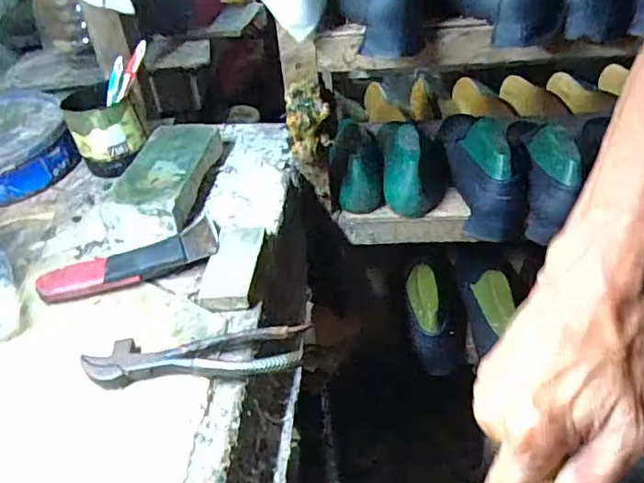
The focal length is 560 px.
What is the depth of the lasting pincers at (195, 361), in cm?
47.1
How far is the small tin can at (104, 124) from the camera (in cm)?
72.9
